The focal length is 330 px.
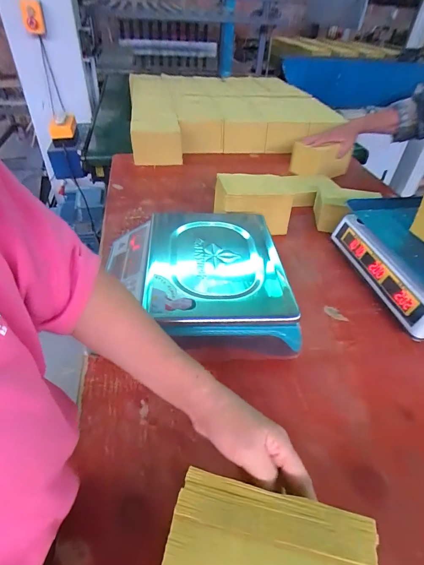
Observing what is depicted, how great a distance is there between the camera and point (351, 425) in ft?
1.50

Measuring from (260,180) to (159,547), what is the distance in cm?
74.4

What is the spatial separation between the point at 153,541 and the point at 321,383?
0.993 feet

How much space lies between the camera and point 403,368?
0.54 metres

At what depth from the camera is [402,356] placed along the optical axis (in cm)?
56.2

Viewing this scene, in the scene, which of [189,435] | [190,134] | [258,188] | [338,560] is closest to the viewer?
[338,560]

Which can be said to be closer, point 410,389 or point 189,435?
point 189,435

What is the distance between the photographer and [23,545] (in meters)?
0.22

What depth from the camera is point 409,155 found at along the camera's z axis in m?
2.20

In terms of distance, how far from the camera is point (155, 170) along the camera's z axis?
3.475 ft

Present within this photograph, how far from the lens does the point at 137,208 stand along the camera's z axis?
852mm

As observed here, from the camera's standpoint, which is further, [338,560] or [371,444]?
[371,444]

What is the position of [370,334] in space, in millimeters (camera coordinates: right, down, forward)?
(285, 93, 586)

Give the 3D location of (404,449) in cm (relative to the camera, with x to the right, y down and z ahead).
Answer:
(25.6, 22.2, 43.4)

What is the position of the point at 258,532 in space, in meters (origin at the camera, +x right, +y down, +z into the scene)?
(0.037, 0.201, 0.261)

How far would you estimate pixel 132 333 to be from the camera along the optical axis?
350 millimetres

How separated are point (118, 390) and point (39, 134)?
61.55 inches

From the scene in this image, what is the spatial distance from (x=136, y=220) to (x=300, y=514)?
0.71 metres

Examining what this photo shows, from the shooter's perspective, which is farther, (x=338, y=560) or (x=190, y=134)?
(x=190, y=134)

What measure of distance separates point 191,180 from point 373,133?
0.67m

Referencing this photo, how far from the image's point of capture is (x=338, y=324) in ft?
1.97

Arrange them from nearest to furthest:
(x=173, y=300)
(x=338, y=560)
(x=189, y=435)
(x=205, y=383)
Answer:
(x=338, y=560) → (x=205, y=383) → (x=189, y=435) → (x=173, y=300)

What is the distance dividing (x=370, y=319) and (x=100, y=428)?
50.1cm
